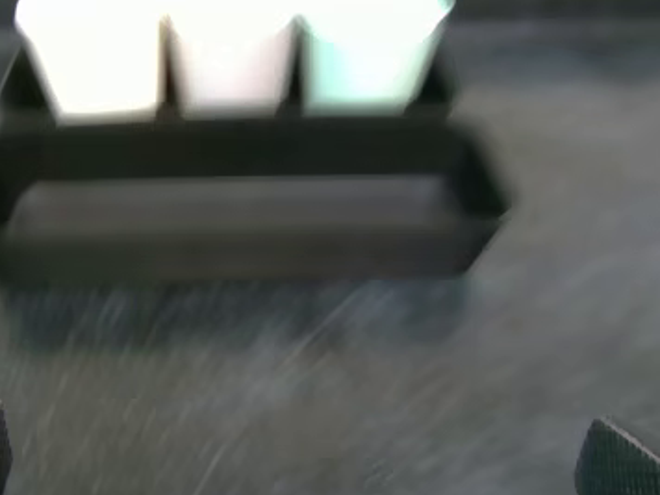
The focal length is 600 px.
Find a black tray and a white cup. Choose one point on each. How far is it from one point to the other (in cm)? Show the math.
Black tray: at (284, 195), depth: about 35.1 cm
White cup: at (91, 10), depth: about 33.8 cm
Offset across the image: about 15.1 cm
Depth offset = 35.1 - 33.8 = 1.3 cm
Straight-line distance = sqrt(offset across the image^2 + depth offset^2) = sqrt(15.1^2 + 1.3^2) = 15.2 cm
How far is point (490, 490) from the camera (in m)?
0.234
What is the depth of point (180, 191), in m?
0.352
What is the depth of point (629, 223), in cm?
34.3
